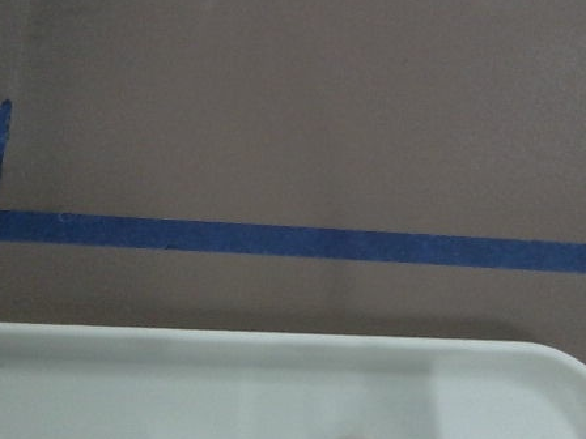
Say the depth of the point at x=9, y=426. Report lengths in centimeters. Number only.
18.2
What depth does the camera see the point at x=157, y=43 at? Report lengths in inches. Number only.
8.3
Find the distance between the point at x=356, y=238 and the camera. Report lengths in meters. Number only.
0.196
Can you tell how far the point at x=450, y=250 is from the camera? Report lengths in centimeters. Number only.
19.5
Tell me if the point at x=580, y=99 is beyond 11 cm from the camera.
Yes.
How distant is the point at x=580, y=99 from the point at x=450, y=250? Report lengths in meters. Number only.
0.071
